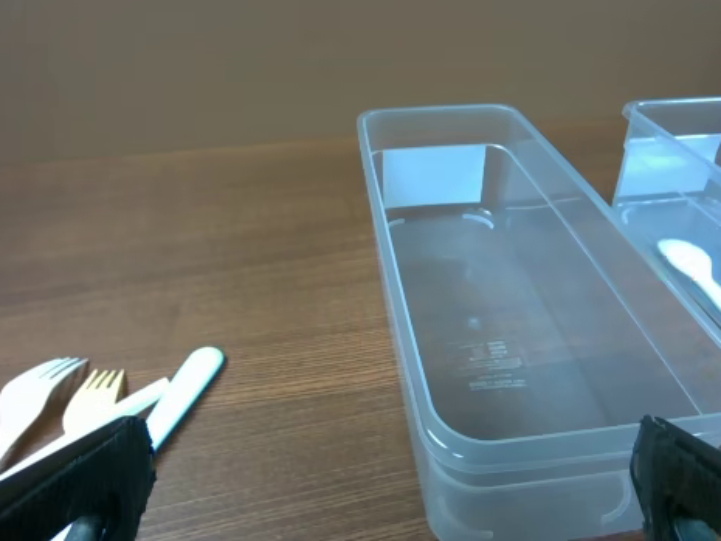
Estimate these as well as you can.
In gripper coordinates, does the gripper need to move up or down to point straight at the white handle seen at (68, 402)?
Down.

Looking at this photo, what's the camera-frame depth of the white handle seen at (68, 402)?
Approx. 0.297 m.

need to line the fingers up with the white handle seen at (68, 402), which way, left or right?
Left.

